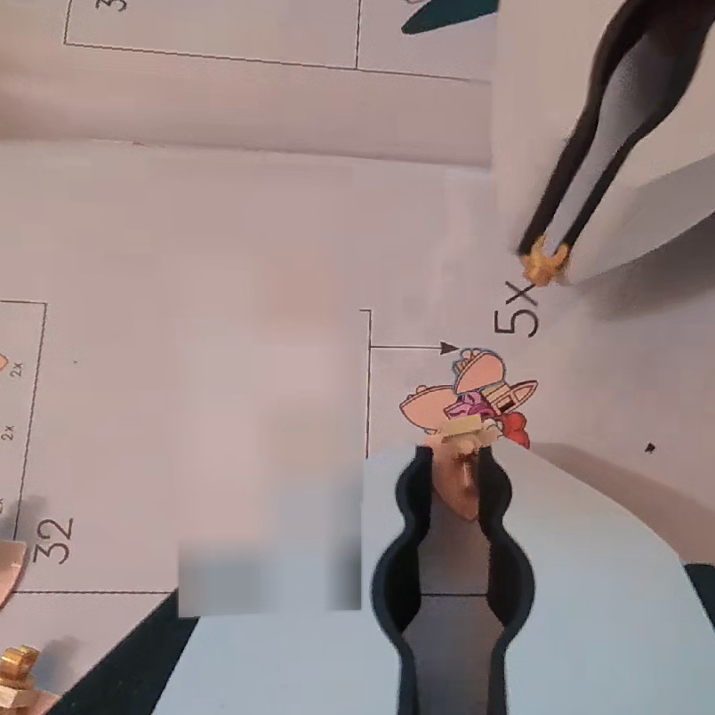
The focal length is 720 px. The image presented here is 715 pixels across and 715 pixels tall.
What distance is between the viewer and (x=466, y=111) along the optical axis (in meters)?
0.18

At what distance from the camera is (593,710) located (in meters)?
0.07

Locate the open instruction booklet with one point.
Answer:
[244,236]

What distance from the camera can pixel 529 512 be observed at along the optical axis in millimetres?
100

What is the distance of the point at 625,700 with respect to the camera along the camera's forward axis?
67 mm

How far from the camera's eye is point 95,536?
14.2 centimetres

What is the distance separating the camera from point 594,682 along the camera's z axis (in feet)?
0.23
